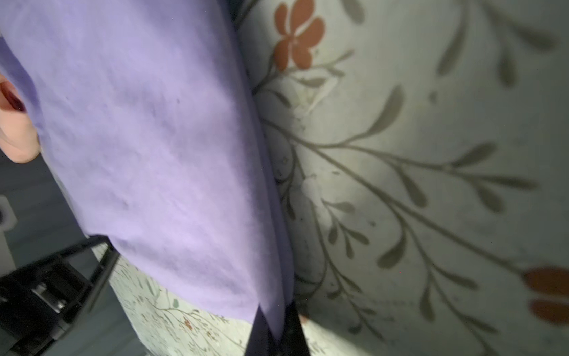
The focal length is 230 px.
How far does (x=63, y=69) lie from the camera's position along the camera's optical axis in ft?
0.351

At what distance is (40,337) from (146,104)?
23.7cm

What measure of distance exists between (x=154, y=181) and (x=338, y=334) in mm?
91

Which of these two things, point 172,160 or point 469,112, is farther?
point 172,160

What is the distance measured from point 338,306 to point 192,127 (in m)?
0.075

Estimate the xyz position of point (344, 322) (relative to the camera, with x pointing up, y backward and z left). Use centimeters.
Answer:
(-4.8, -8.1, -2.1)

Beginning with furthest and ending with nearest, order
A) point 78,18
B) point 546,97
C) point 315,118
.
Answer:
point 78,18 > point 315,118 > point 546,97

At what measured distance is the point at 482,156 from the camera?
0.141ft

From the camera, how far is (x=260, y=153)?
71 mm

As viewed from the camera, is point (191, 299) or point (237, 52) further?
point (191, 299)

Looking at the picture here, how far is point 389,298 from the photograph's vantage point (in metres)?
0.066

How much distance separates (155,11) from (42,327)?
0.856ft

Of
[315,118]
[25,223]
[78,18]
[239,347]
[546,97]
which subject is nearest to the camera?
[546,97]

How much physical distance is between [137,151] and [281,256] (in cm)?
6.9

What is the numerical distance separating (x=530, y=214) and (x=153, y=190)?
11.3 centimetres

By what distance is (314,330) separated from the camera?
93 mm

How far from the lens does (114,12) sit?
6.9 cm

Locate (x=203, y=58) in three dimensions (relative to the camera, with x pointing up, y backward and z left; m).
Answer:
(0.031, -0.062, 0.022)

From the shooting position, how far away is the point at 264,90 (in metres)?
0.066

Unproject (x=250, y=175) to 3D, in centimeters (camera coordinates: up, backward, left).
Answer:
(0.1, -7.1, 1.1)

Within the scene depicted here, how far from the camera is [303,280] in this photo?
3.42 inches

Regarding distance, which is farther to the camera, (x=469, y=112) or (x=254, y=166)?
(x=254, y=166)

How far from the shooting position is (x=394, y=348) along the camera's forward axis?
0.071 metres
